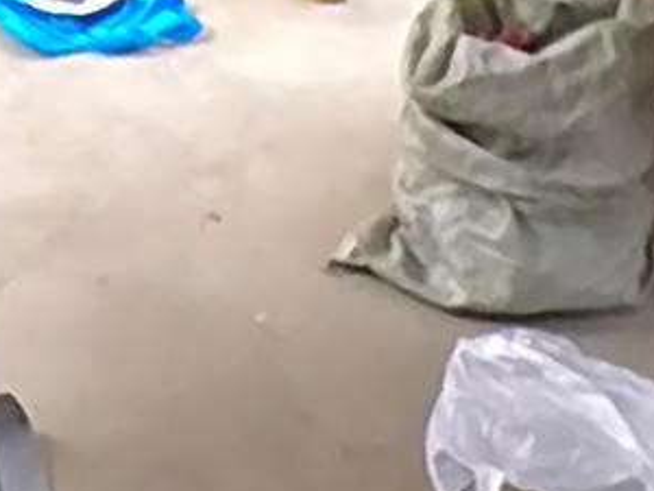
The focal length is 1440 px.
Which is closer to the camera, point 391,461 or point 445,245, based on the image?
point 391,461

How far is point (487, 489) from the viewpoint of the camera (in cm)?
191.4

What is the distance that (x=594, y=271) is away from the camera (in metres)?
2.239

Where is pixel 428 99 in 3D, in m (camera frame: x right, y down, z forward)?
(0.157, -0.227, 2.248)

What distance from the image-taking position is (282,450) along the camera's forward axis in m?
1.982

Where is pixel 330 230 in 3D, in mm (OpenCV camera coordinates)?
(5, -25, 2321)

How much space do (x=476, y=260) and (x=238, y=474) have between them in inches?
21.13

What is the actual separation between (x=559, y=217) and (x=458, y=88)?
0.811 ft

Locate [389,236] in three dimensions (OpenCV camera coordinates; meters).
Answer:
(0.099, -0.014, 2.319)

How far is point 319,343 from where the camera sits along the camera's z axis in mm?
2122

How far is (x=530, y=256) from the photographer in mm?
2193

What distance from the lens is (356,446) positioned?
1992mm

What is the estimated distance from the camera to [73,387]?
6.677 feet

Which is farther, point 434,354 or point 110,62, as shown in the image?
point 110,62

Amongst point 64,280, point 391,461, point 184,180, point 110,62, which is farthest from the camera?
point 110,62

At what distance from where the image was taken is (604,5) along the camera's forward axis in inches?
96.71

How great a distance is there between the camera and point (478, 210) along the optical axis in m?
2.262

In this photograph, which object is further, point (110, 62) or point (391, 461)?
point (110, 62)

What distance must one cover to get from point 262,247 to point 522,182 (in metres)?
0.419

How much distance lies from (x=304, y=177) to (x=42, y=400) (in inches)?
25.36

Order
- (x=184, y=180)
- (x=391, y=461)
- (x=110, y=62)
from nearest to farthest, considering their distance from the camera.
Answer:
(x=391, y=461), (x=184, y=180), (x=110, y=62)

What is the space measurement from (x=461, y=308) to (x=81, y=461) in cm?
63.0

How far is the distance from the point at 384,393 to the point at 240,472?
0.245m
